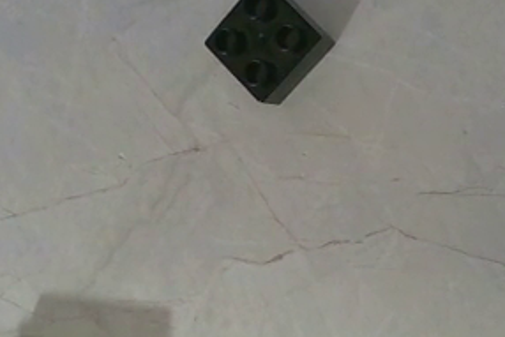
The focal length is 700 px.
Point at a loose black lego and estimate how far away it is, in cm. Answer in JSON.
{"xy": [269, 37], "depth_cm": 24.1}
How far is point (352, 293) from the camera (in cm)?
26.0
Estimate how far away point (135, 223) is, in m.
0.290
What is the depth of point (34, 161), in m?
0.304
